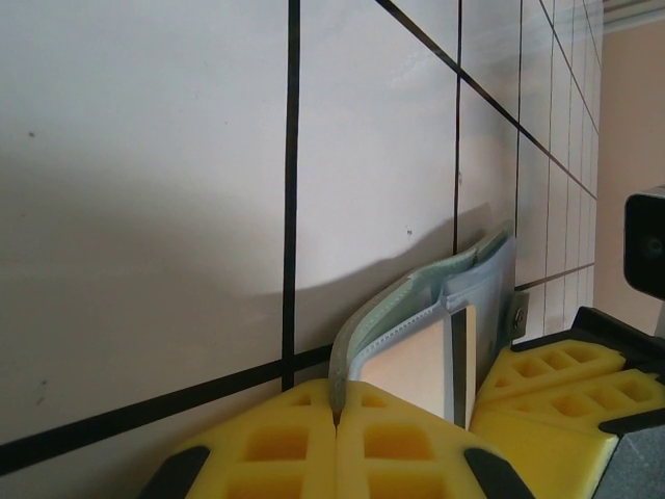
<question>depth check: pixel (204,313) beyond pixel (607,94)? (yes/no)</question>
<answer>No.</answer>
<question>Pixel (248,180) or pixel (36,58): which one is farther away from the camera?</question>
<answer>Pixel (248,180).</answer>
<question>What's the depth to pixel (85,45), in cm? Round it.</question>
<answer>6 cm.</answer>
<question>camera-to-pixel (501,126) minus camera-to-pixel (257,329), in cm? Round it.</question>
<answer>13 cm.</answer>
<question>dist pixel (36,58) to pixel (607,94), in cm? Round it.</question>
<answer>83 cm.</answer>
